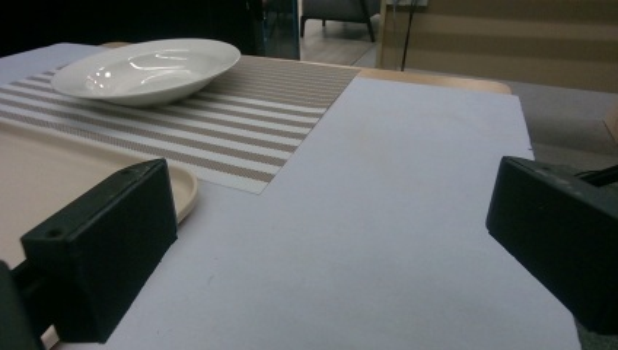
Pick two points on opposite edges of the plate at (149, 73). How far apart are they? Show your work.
Physical span ≈ 19.6 cm
Opposite edges: (51, 84), (235, 64)
Span in pixels = √((235 − 51)² + (84 − 64)²) = 185 px
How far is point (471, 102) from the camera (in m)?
0.352
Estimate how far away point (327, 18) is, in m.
3.094
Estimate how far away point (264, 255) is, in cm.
19.0
